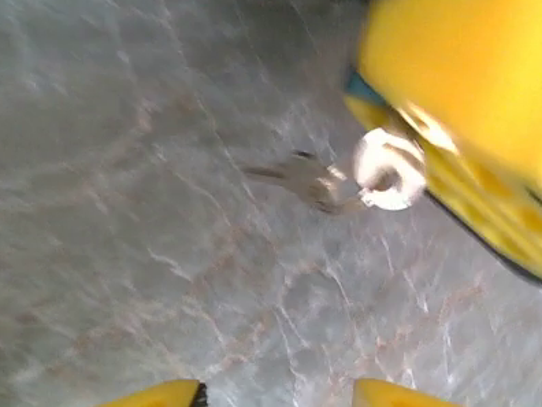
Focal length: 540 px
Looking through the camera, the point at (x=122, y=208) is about one hundred nineteen millimetres away.
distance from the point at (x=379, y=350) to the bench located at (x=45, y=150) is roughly one hundred seventeen millimetres
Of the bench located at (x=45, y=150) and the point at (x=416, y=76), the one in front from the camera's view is the point at (x=416, y=76).
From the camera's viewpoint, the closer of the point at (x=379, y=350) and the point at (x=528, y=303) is the point at (x=379, y=350).
